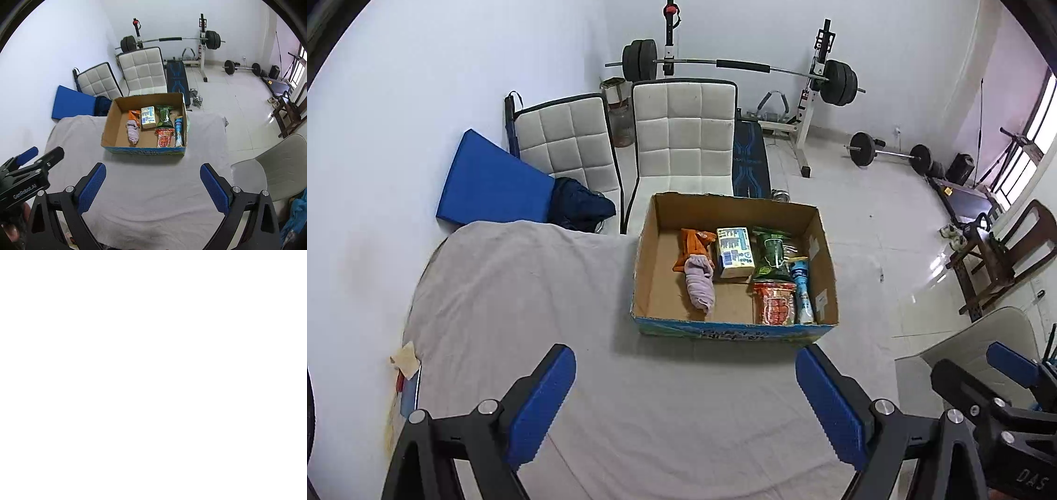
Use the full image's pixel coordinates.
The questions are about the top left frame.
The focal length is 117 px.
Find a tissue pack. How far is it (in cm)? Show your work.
Pixel: (148, 117)
Edges: (146, 107), (149, 128)
Size in pixels = √((149 − 146)² + (128 − 107)²) = 21 px
Physical size ≈ 11.8 cm
Distance = focal length × physical size / size in pixels = 117 × 11.8 / 21 = 65.7 cm
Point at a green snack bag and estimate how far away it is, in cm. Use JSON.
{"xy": [164, 116], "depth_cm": 58.7}
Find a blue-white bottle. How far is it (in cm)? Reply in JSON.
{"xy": [179, 133], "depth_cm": 56.1}
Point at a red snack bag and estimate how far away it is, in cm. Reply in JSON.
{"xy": [163, 138], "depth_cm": 56.3}
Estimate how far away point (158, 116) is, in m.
0.647
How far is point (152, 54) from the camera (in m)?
1.082
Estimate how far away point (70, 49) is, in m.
0.869
